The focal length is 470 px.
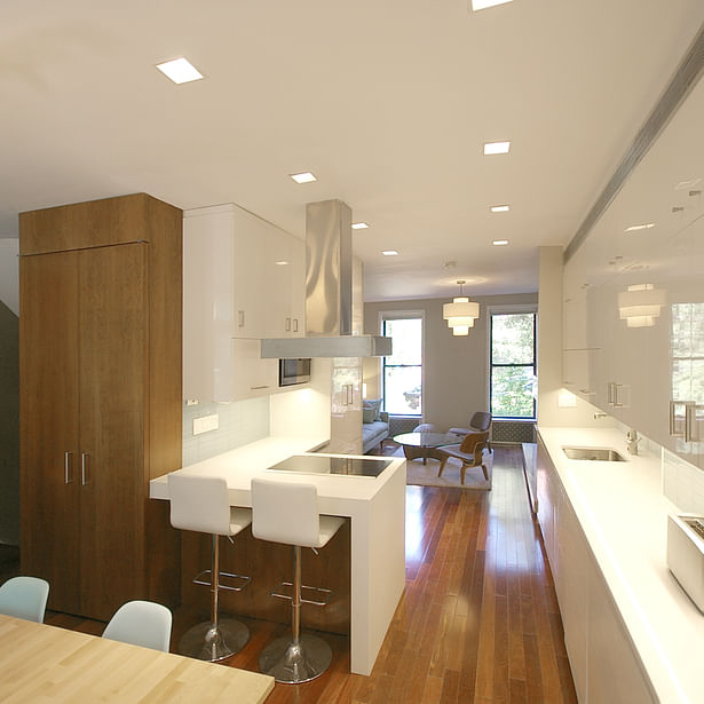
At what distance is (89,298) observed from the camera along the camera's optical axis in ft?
9.79

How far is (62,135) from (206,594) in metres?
2.83

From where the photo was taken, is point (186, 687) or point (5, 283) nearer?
point (186, 687)

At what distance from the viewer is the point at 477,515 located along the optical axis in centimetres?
502

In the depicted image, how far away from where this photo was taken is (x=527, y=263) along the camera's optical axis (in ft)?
17.6

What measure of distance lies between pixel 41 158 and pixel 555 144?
257 centimetres

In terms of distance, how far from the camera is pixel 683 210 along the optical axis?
1.47 metres

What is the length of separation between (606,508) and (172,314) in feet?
9.19

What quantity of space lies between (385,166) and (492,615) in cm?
288

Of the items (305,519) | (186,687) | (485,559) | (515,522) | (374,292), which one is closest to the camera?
(186,687)

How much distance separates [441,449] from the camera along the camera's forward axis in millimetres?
6566

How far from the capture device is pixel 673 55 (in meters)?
1.55

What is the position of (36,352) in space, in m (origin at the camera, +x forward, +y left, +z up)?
(3.14, 2.13, 0.00)

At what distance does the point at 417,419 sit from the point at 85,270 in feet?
23.6

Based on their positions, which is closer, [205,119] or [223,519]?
[205,119]

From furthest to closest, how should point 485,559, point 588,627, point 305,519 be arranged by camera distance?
point 485,559 → point 305,519 → point 588,627

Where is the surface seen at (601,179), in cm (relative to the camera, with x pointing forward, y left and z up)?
(266, -143, 99)

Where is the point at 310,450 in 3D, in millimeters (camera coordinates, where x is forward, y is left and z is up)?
(3969, 351, -839)

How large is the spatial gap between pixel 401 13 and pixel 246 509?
103 inches

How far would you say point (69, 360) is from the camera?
3049 mm

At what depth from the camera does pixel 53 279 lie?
121 inches

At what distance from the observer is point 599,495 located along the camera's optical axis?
2.54 metres

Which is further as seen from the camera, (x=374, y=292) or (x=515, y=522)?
(x=374, y=292)
